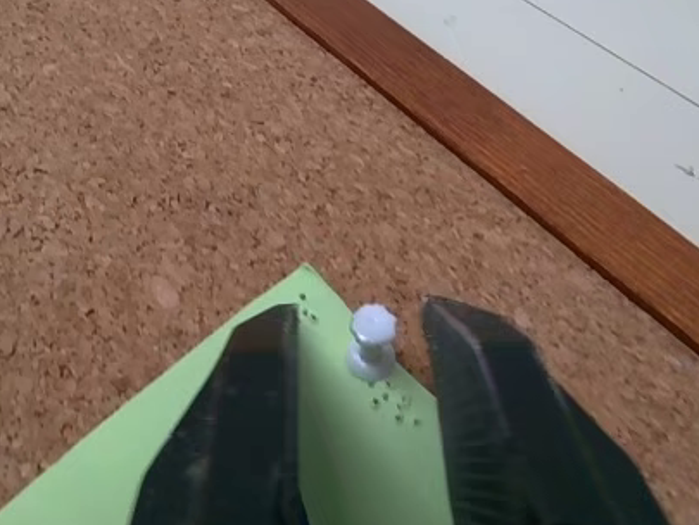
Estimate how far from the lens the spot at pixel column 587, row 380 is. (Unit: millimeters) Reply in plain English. Along the camera's viewing axis, the spot at pixel column 587, row 380 is 109 millimetres out.
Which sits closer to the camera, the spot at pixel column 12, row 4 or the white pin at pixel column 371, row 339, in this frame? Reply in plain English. When the spot at pixel column 12, row 4 and the white pin at pixel column 371, row 339 are compared by distance to the camera, the closer is the white pin at pixel column 371, row 339.
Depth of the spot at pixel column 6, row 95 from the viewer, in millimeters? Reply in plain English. Looking through the camera, the spot at pixel column 6, row 95 is about 129 millimetres away.
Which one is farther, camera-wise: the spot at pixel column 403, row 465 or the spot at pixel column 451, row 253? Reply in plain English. When the spot at pixel column 403, row 465 and the spot at pixel column 451, row 253 are compared by camera distance, the farther is the spot at pixel column 451, row 253.
